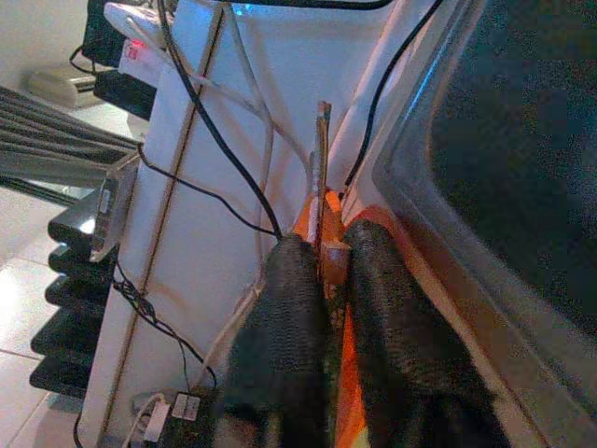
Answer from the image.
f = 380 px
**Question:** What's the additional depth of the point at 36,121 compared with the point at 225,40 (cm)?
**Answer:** Roughly 69.7 cm.

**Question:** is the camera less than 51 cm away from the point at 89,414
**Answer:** Nope.

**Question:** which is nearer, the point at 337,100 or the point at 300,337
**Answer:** The point at 300,337.

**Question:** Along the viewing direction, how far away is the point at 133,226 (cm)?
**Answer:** Roughly 46.9 cm.

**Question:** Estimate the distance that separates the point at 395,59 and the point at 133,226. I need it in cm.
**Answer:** Roughly 36.0 cm.

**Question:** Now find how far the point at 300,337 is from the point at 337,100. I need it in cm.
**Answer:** Roughly 39.3 cm.

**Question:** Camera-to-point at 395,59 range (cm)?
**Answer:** Roughly 39.0 cm.

